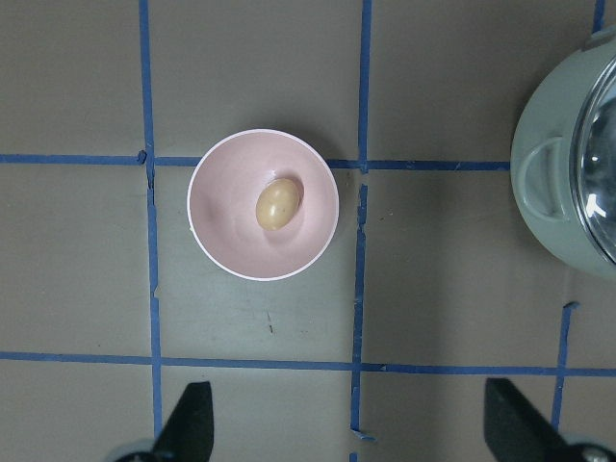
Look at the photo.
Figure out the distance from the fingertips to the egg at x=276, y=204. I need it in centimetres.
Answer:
32.3 centimetres
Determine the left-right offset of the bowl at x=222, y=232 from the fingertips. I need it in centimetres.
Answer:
left: 10.7 centimetres
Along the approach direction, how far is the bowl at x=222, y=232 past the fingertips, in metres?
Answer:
0.324 metres
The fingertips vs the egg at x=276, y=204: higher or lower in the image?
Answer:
lower
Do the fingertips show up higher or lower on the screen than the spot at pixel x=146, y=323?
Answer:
lower
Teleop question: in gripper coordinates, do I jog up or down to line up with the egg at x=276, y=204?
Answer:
up
